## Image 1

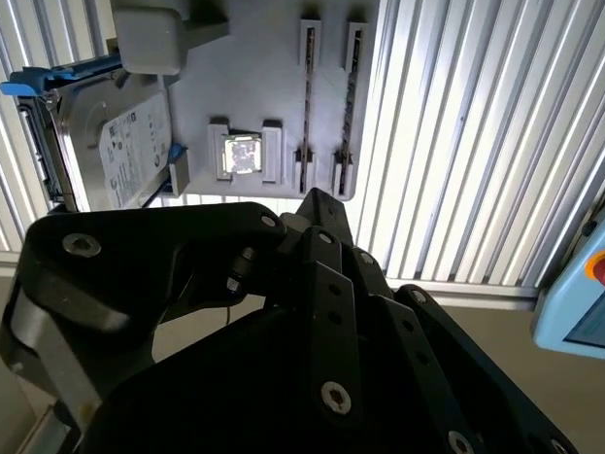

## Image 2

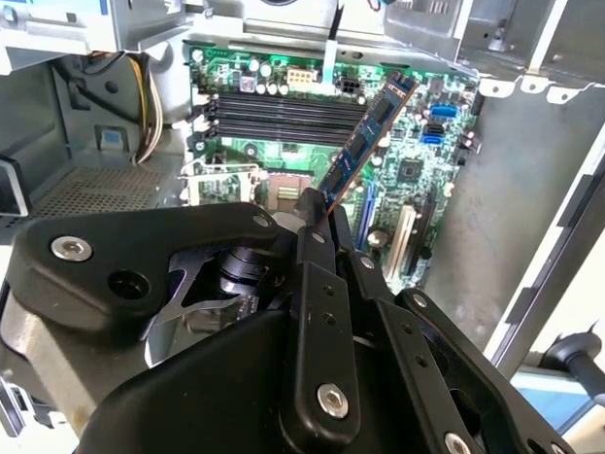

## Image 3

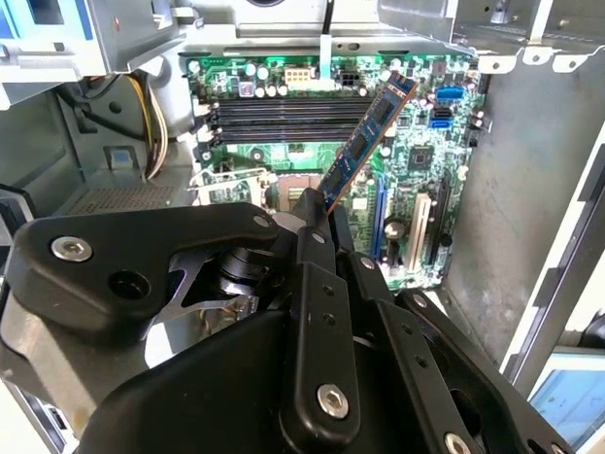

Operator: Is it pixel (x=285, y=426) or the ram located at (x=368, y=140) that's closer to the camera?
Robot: pixel (x=285, y=426)
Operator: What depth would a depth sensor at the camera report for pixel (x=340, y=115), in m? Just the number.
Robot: 0.316
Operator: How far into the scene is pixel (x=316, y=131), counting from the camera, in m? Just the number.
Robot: 0.322
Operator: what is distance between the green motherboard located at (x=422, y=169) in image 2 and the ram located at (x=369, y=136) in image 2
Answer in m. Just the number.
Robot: 0.233
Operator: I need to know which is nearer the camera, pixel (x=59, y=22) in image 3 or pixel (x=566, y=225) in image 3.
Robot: pixel (x=59, y=22) in image 3
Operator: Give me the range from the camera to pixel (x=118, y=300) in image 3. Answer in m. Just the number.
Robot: 0.068
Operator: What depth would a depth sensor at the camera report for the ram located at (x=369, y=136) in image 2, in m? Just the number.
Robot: 0.141
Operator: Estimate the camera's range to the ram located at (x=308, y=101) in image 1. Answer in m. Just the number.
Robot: 0.326
